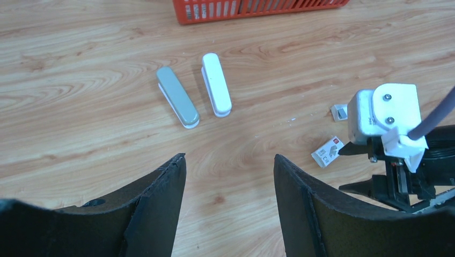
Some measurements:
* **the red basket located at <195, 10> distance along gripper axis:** 0.357 m.
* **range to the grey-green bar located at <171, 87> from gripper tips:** 0.255 m.
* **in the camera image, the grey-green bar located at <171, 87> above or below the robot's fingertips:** Above.
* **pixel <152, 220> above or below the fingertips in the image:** Below.
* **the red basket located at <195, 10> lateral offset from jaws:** Left by 0.067 m.
